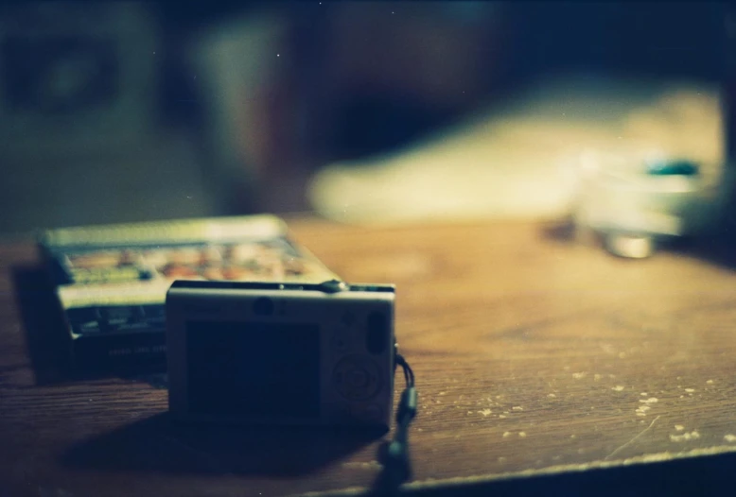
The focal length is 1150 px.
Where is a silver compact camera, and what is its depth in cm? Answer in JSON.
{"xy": [281, 352], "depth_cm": 43.2}
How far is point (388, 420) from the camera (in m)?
0.433
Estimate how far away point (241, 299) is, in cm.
42.9
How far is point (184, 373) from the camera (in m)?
0.436
